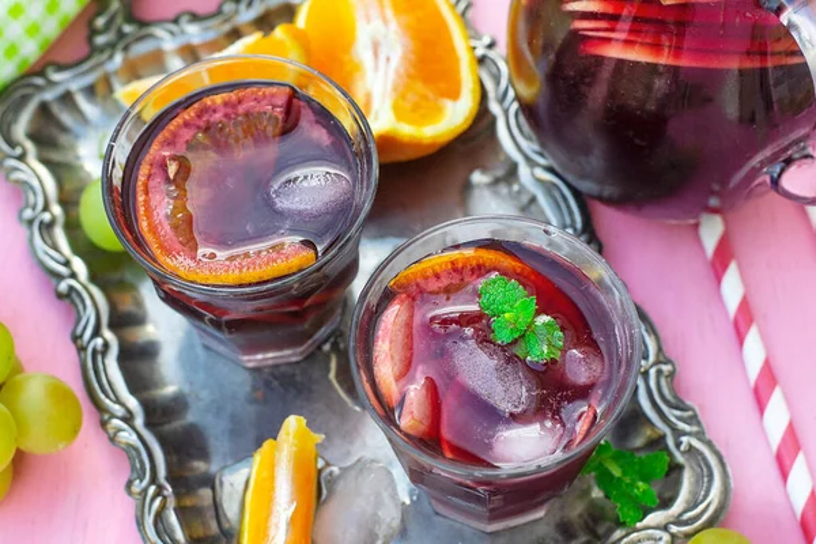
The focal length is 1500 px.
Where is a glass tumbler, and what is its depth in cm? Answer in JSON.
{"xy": [505, 482], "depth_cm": 42.0}
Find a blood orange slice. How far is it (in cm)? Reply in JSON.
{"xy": [207, 174], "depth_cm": 48.2}
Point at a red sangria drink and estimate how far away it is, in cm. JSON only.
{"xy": [495, 363], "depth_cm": 44.0}
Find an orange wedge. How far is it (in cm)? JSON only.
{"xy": [226, 72], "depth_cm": 50.3}
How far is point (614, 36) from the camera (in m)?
0.439
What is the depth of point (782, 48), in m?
0.431
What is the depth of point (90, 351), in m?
0.494
